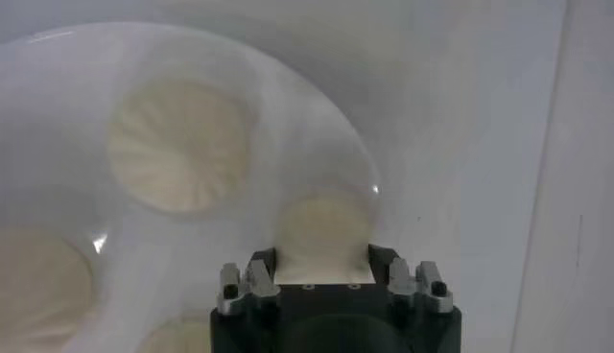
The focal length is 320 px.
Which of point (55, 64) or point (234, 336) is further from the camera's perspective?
point (55, 64)

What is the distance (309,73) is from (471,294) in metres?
0.269

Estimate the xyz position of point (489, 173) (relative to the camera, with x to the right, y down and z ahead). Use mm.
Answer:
(182, -7, 322)

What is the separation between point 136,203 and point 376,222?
18.4 cm

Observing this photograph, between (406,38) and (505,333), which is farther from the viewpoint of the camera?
(505,333)

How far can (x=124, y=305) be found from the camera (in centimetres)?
20.5

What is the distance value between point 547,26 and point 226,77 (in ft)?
1.130

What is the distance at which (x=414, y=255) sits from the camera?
293 millimetres

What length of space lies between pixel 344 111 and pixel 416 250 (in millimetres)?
144

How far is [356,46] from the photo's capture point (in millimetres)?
260

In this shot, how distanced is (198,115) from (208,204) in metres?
0.066

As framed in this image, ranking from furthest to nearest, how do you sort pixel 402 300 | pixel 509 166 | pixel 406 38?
pixel 509 166 → pixel 406 38 → pixel 402 300

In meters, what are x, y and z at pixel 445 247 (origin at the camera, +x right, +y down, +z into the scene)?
(0.131, 0.065, 0.307)

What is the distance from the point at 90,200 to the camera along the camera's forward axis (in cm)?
19.3

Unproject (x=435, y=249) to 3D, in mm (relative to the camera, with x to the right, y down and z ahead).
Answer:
(119, 66, 302)

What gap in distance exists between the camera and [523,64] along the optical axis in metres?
0.329

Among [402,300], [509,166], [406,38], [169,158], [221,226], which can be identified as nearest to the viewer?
[402,300]

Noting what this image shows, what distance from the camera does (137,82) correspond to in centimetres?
22.1

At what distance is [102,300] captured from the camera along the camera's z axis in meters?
0.200

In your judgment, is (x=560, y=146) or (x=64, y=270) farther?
(x=560, y=146)

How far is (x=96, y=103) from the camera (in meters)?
0.184

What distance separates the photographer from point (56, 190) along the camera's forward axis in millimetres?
185

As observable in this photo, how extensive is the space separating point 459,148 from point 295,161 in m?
0.164
